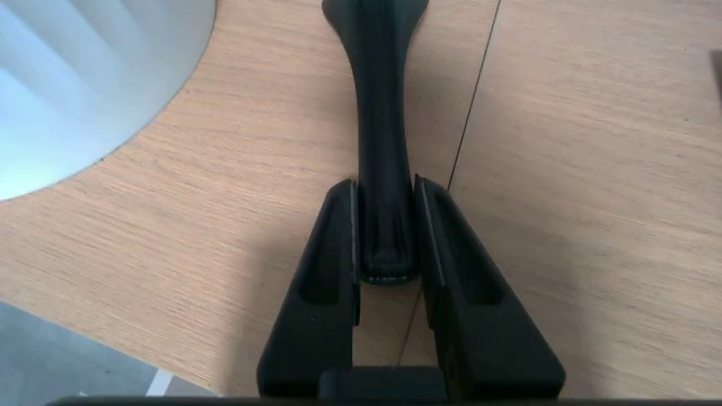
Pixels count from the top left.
Judging by eye, the handle at (381, 147) is 0.139 meters from the camera.
The handle at (381, 147) and the surface at (137, 134) are 0.115 meters apart.
Of the surface at (241, 61) and the surface at (472, 201), the one with the larger depth is the surface at (241, 61).
The range offset of the surface at (328, 86) beyond the surface at (231, 389) is 0.040 meters.
The distance between the lens and the surface at (143, 86) is 0.162 meters.
Of the surface at (137, 134) and the surface at (75, 37), the one with the larger depth is the surface at (137, 134).
Straight-line distance, the surface at (328, 86) to the surface at (75, 37): 0.096 meters.
